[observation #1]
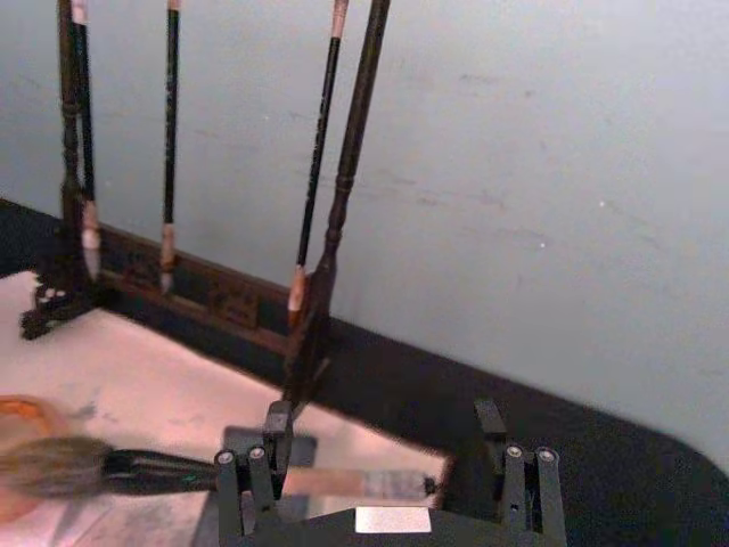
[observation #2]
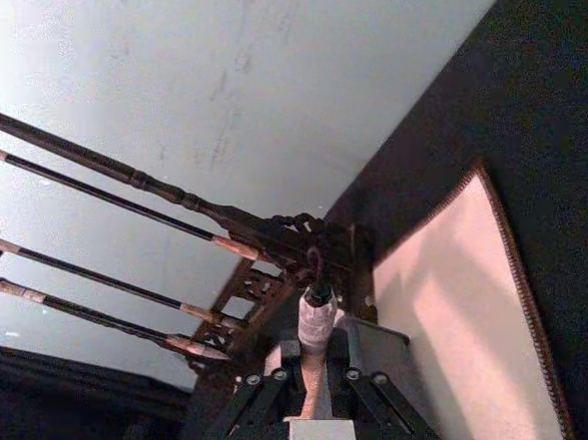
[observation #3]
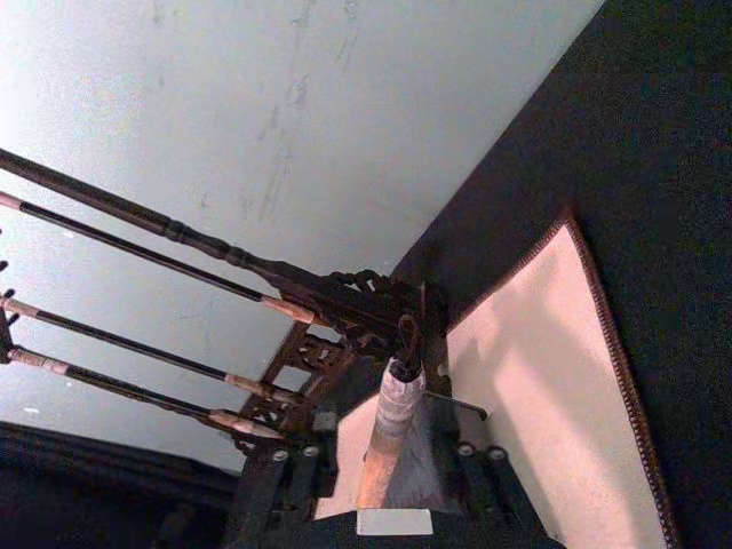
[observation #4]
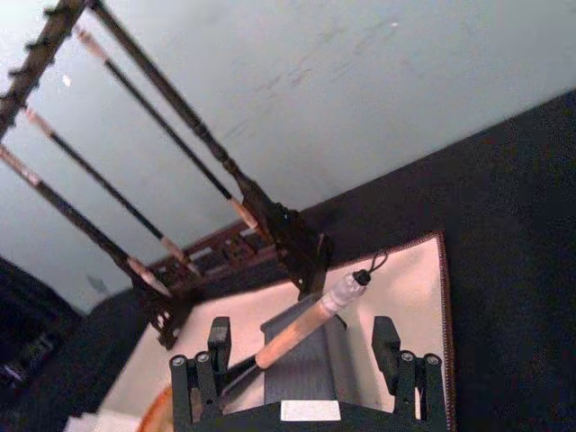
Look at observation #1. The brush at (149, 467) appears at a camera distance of 10 inches.
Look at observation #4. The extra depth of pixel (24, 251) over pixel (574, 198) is 25 inches.
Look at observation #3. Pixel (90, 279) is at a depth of 23 inches.
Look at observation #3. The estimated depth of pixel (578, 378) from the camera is 8 inches.
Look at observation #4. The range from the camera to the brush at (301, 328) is 9 inches.
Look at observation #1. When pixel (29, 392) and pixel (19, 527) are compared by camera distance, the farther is pixel (29, 392).
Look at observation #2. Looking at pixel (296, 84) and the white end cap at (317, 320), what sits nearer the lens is the white end cap at (317, 320).
